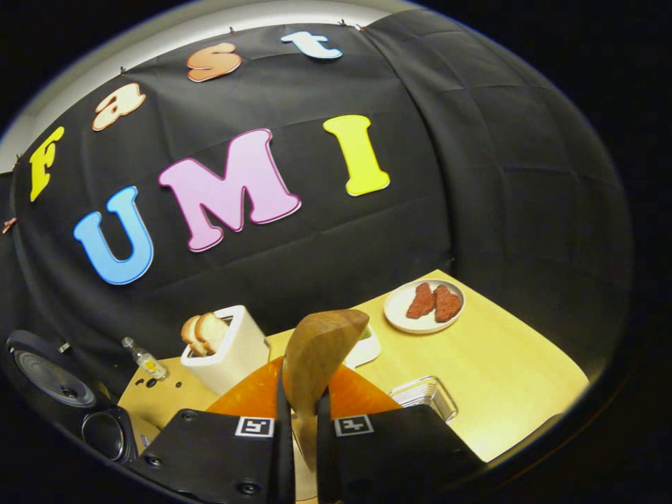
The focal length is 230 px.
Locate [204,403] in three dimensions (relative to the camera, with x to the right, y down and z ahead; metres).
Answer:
(-0.304, 0.429, 0.356)

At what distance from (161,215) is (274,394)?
0.662 m

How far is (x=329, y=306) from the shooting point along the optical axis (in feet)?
2.483

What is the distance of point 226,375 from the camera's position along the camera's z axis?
334mm

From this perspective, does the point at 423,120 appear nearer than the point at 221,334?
No

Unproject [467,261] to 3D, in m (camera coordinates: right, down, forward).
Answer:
(0.599, 0.043, 0.889)

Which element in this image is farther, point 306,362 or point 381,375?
point 381,375

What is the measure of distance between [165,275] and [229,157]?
45.0cm

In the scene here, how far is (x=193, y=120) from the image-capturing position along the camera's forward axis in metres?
0.462

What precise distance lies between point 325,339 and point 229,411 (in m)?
0.056

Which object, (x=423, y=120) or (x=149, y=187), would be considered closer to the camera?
(x=149, y=187)

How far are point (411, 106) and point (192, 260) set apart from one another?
3.676 feet

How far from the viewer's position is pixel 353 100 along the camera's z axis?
658 mm

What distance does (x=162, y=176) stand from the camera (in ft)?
1.536

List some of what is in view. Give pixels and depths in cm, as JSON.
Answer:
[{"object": "wooden spoon", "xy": [315, 358], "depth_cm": 8.1}]

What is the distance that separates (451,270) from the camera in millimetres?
979

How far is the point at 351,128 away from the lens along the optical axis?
667 mm

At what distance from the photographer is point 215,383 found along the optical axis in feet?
1.105
